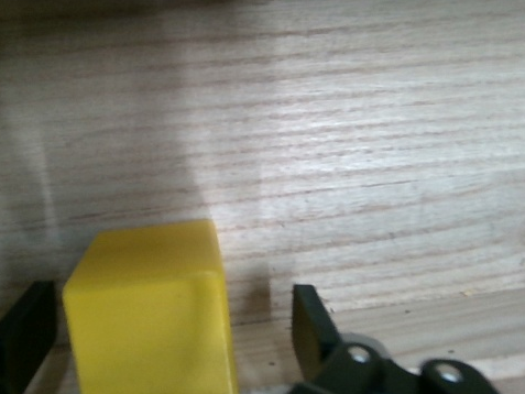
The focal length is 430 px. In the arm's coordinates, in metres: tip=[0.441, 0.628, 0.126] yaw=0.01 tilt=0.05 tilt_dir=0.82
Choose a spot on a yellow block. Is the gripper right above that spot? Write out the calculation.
Yellow block: at (145, 302)
Going straight down, the gripper lands at: (178, 296)
Offset right in the image: about -0.009 m
Offset up in the image: about 0.015 m
Image right, in the arm's axes = (cos(yaw), sin(yaw)) = (cos(0.01), sin(0.01)) = (1.000, 0.010)
Image up, in the arm's axes = (-sin(yaw), cos(yaw)) = (-0.010, 1.000)
Move = offset right * image right + offset up * image up = -0.009 * (1.000, 0.010) + 0.015 * (-0.010, 1.000) = (-0.009, 0.015) m
New position = tip + move = (0.441, 0.628) + (-0.009, 0.015) = (0.432, 0.643) m
Length of the move = sqrt((-0.009)^2 + 0.015^2) = 0.017 m
Lined up (within 0.02 m)? 0.017 < 0.02, so yes
